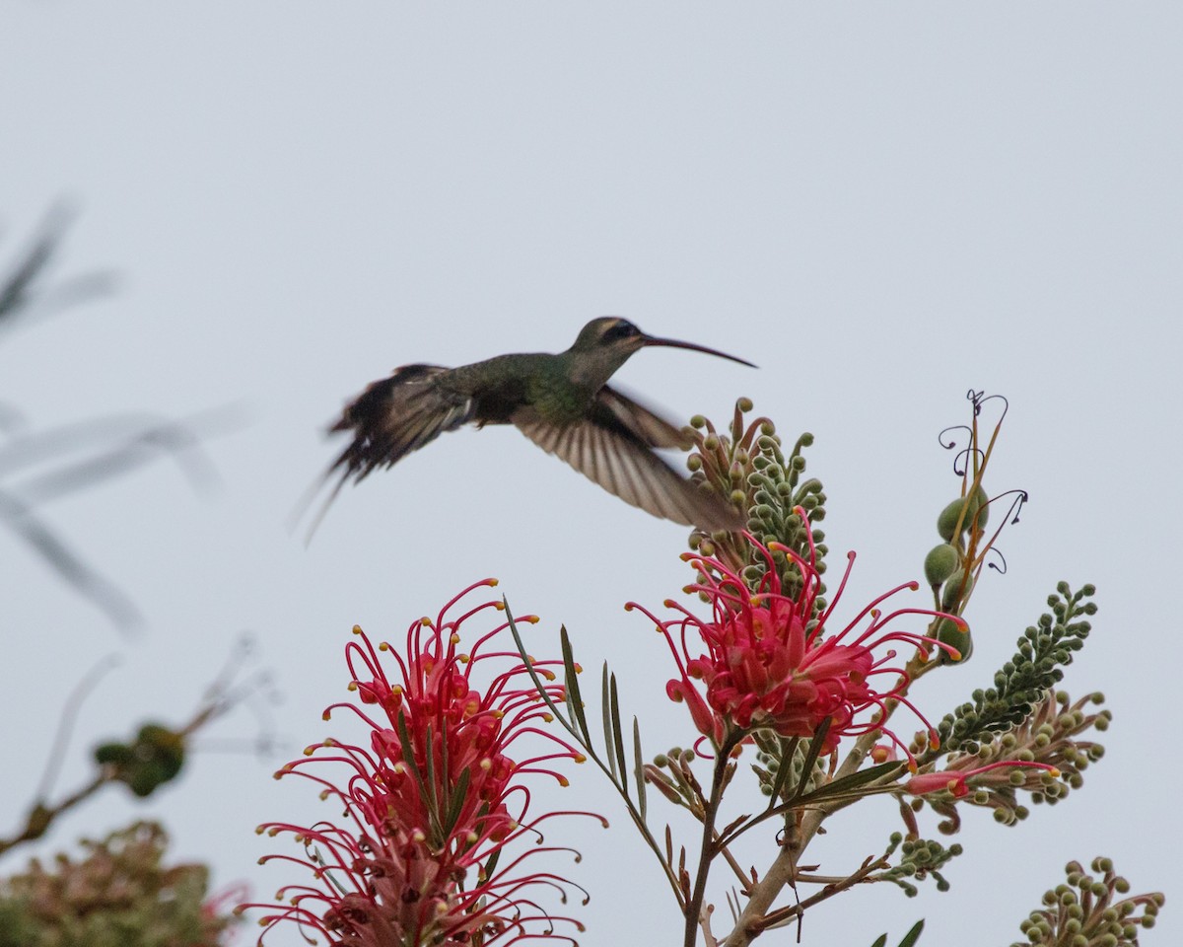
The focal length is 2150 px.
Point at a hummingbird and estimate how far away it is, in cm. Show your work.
Pixel: (540, 415)
Edge pixels: (353, 401), (690, 437)
Size in the image = √((690 − 353)² + (437 − 401)²) = 339 px
Real size ≈ 9.4 cm
Depth = focal length × real size / size in the image = 2150 × 9.4 / 339 = 59.6 cm
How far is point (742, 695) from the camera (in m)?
0.384
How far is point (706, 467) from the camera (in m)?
0.427
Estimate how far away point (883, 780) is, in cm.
38.9
